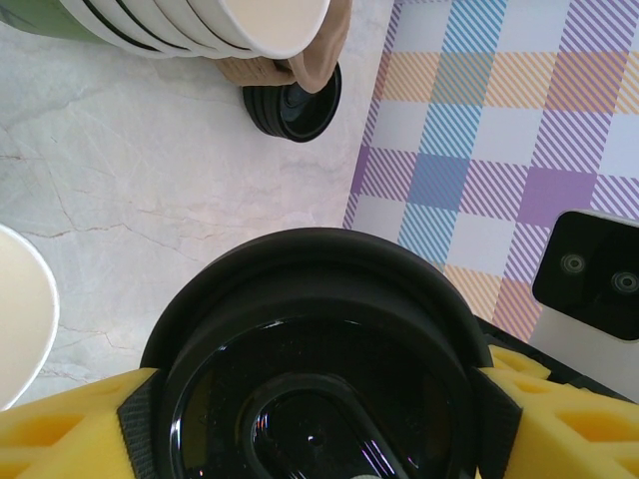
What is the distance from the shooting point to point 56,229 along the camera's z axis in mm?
254

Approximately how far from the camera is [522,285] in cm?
59.9

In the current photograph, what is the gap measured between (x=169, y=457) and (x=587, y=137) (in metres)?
0.683

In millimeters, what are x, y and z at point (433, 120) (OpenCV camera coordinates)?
(206, -207, 671)

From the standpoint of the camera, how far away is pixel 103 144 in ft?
0.883

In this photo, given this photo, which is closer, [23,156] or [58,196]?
[23,156]

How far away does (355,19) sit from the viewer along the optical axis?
0.539 m

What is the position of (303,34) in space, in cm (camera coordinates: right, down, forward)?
(-0.4, -8.2, 15.4)

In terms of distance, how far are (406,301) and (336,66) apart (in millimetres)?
343

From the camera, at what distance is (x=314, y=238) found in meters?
0.088

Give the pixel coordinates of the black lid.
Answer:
[310, 399]

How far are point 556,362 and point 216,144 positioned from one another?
0.312 m

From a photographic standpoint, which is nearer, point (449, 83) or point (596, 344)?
point (596, 344)

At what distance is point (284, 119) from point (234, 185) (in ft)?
0.273

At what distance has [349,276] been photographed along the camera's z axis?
87mm

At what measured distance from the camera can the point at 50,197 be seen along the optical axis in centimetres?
24.7

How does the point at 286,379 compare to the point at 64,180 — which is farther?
the point at 64,180

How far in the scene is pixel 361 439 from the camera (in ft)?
0.281
